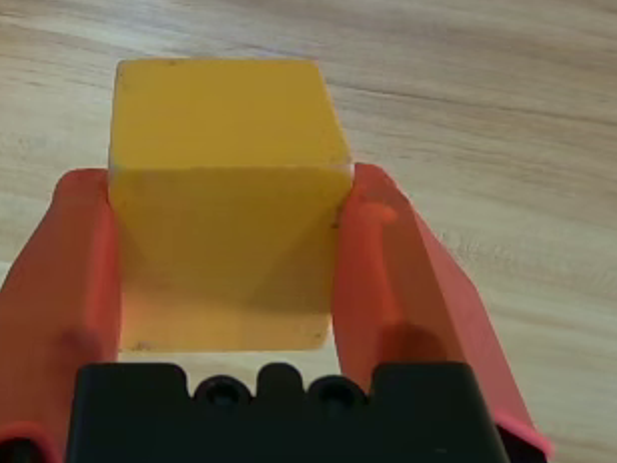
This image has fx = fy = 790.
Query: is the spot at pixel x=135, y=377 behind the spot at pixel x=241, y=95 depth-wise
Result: no
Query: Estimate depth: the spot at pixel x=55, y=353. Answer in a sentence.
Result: From where the picture was taken, the spot at pixel x=55, y=353 is about 3.8in away.
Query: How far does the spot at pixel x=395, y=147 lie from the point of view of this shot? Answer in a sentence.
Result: The estimated depth of the spot at pixel x=395, y=147 from the camera is 10.9in.
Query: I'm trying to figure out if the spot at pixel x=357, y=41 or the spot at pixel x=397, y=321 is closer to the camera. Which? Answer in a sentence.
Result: Between the spot at pixel x=357, y=41 and the spot at pixel x=397, y=321, the lens is nearest to the spot at pixel x=397, y=321.
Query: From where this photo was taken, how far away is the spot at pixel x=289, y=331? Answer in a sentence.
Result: Looking through the camera, the spot at pixel x=289, y=331 is about 6.0in away.
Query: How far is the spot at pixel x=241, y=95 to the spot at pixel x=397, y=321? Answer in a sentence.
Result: The 3D distance between the spot at pixel x=241, y=95 and the spot at pixel x=397, y=321 comes to 2.2in.
